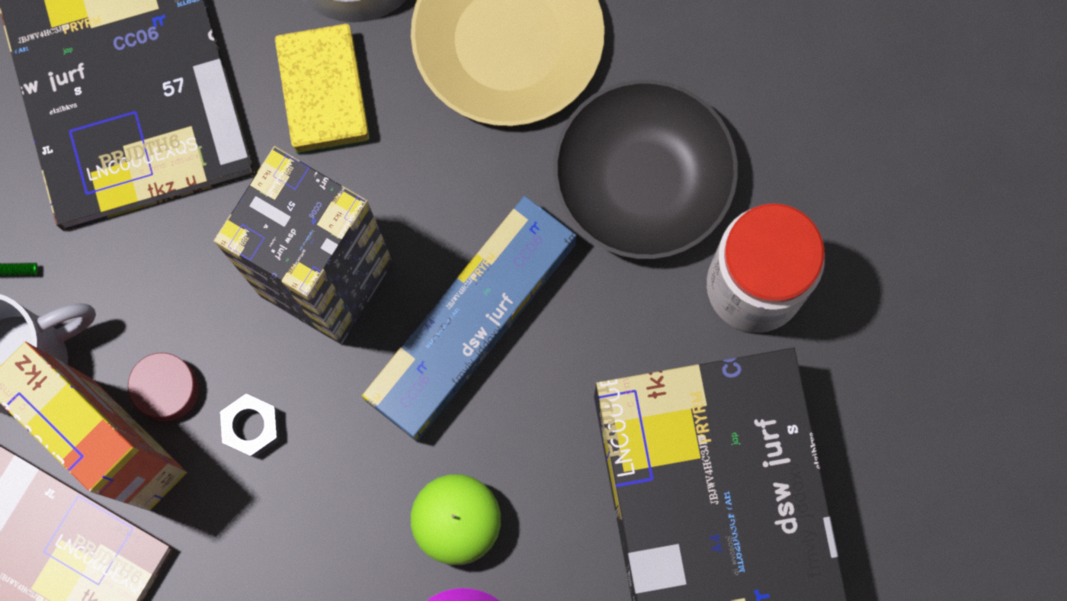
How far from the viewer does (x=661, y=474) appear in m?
1.289

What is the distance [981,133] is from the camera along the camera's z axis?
1410 millimetres

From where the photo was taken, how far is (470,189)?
1.404 metres

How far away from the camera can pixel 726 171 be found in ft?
4.527

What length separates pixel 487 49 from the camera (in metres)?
1.419

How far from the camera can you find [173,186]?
1384 mm

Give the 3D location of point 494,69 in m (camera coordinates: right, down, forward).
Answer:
(-0.030, -0.175, 1.417)

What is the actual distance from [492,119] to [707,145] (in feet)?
0.529

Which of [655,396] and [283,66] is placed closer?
[655,396]

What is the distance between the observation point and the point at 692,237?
137.1cm

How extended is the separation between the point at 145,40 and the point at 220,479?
0.334m

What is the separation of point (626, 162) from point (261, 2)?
1.005 ft

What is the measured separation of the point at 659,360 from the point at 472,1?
30.8cm

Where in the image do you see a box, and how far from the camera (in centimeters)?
(470, 318), 135.0 centimeters

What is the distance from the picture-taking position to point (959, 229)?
1.397m

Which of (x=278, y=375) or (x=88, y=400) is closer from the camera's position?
(x=88, y=400)

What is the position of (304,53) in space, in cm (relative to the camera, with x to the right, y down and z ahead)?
(-17.1, -18.4, 139.6)

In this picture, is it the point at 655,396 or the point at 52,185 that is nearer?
the point at 655,396
